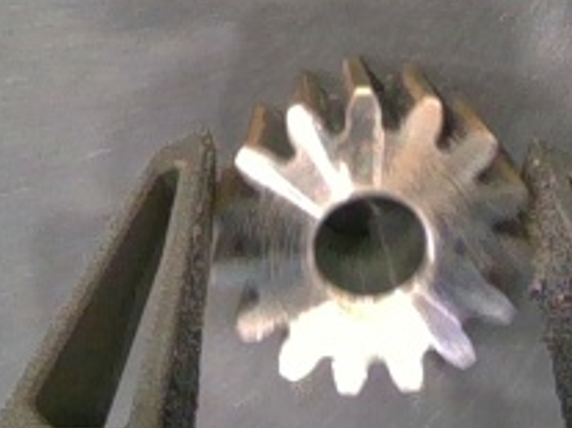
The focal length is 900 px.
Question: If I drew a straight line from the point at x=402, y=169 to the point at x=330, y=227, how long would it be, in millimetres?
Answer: roughly 13 mm

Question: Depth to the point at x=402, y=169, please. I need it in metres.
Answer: roughly 0.116 m

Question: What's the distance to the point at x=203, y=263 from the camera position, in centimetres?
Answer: roughly 11.1 cm

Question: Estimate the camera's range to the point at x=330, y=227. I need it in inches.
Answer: roughly 4.7 in

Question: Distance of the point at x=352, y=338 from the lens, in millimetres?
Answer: roughly 122 mm

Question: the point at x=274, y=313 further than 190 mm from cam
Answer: no

